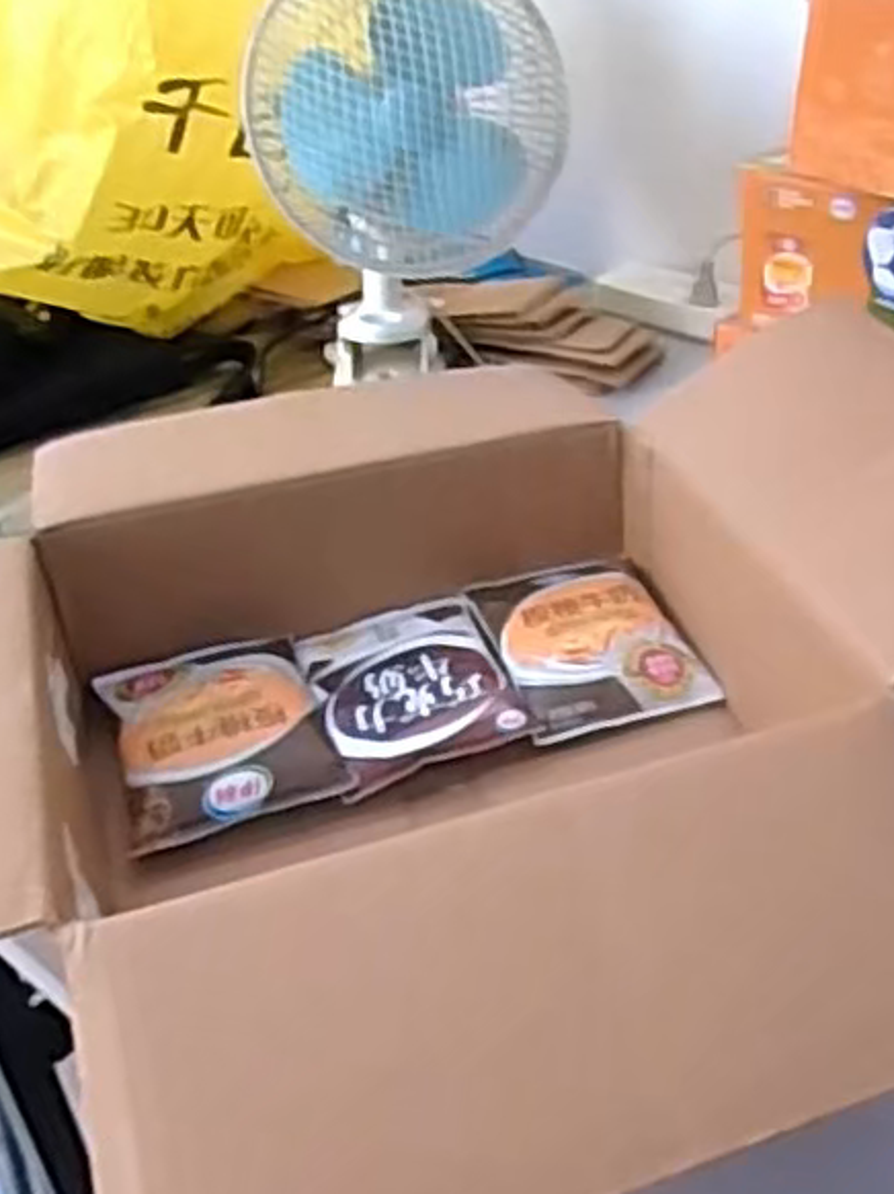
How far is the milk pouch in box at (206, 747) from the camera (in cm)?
62.2
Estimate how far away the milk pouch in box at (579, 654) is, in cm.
68.4
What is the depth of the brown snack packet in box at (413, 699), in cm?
64.8
